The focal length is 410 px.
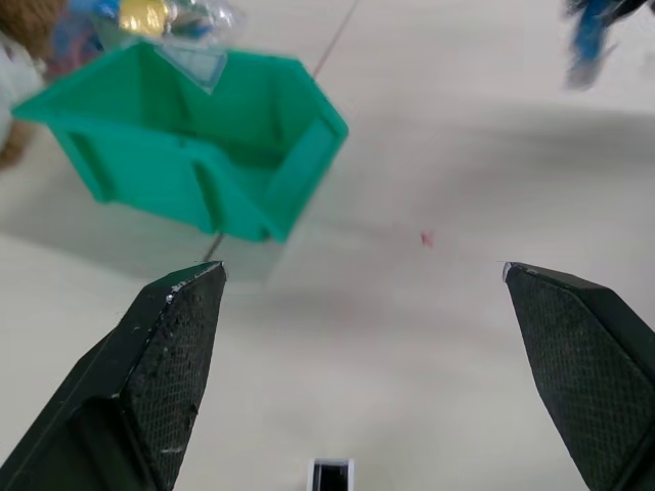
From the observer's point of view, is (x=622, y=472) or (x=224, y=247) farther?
(x=224, y=247)

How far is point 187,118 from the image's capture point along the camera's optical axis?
1.061 ft

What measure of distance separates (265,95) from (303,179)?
75 millimetres

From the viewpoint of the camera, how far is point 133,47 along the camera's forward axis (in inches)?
11.38

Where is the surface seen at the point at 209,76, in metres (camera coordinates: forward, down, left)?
(0.287, -0.122, 0.085)

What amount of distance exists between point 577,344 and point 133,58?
0.327m

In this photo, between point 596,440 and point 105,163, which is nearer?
point 596,440

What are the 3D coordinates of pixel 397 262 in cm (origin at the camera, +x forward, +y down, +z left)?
(24.6, 0.9, -4.2)

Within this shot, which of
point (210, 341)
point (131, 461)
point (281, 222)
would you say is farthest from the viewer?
point (281, 222)

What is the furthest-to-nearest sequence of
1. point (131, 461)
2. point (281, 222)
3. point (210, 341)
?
point (281, 222) > point (210, 341) > point (131, 461)

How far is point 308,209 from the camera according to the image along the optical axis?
0.926ft

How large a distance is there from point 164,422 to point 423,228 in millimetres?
222

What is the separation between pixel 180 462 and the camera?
7.2 cm

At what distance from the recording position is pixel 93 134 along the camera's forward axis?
225 millimetres

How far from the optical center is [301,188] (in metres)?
0.251

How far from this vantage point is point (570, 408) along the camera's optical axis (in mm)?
75

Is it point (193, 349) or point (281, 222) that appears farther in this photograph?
point (281, 222)

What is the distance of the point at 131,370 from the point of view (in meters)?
0.059

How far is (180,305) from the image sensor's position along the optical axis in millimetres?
74

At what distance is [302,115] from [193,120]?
3.91 inches

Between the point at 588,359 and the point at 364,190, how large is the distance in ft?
0.762

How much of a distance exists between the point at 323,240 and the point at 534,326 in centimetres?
18.2

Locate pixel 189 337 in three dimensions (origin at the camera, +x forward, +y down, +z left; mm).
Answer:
(76, 17, 26)
